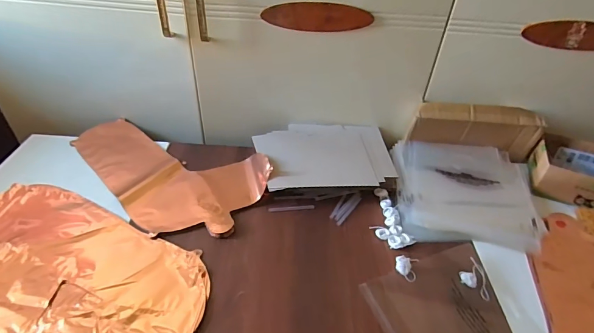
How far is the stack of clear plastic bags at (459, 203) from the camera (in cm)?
65.3
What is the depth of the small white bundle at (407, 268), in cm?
52.4
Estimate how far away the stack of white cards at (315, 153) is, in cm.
70.3
